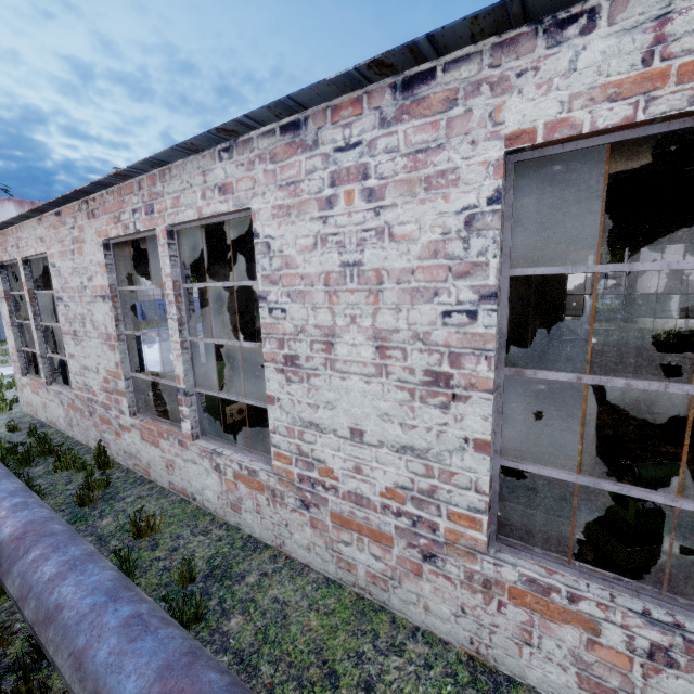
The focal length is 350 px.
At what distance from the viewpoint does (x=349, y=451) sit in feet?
11.9

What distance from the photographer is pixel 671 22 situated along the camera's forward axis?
1856 mm

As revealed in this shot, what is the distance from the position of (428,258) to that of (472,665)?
3.63 meters

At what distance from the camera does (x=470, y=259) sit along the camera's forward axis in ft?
8.63

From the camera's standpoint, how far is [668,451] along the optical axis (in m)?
6.51

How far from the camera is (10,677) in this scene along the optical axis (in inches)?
125

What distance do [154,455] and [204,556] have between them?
237cm

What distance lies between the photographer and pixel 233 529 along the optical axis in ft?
16.4

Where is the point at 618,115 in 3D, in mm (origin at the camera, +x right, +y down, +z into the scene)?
(1592, -1357, 2033)

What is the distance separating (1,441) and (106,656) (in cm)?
856

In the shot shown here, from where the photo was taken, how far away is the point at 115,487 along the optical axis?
243 inches

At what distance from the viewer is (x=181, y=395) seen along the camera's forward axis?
17.3ft

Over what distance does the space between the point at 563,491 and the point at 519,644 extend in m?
2.97

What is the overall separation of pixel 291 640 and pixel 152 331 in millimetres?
30165

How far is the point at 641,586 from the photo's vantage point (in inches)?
103

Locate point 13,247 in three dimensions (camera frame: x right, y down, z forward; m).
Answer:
(-8.04, -2.39, 8.37)

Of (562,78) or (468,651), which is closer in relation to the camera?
(562,78)

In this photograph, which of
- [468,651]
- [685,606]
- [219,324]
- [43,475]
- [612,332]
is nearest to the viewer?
[685,606]

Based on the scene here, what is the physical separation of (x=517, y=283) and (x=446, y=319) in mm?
9056

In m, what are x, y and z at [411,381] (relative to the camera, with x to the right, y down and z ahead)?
(0.57, 0.30, 3.08)

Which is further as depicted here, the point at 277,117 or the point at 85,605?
the point at 277,117

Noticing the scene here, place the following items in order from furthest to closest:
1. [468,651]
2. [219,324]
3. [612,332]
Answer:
[219,324] → [612,332] → [468,651]

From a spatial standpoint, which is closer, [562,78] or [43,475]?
[562,78]
